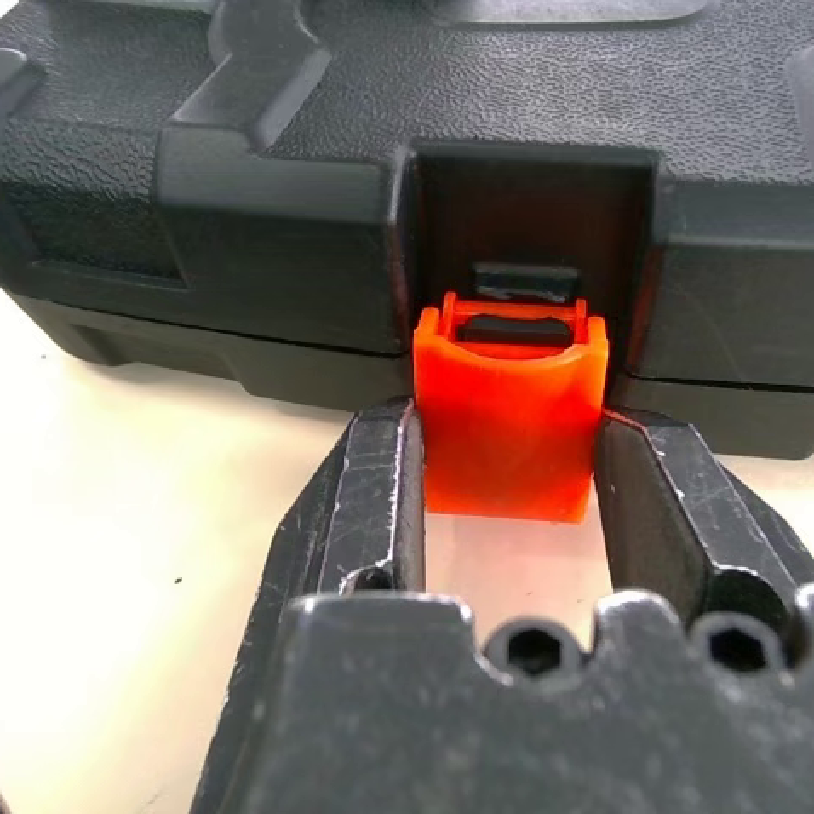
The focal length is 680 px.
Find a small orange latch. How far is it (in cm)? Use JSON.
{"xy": [508, 404], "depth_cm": 10.1}
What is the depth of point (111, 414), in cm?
15.0
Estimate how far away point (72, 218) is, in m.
0.115
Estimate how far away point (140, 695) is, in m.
0.114
